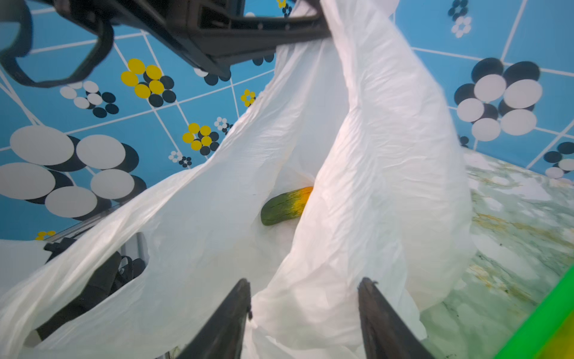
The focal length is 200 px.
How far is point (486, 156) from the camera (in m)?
0.476
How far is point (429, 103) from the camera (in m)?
0.143
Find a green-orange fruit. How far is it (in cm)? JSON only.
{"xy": [284, 207], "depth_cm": 39.4}
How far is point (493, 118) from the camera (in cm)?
47.0
